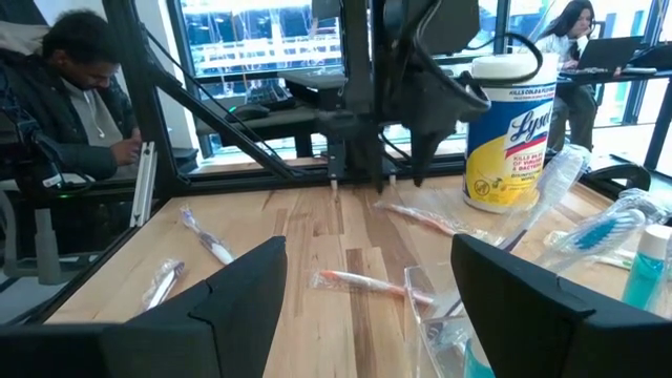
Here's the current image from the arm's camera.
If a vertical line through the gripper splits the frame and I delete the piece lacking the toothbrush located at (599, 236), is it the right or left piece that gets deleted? left
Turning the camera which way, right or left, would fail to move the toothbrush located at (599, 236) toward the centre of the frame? left
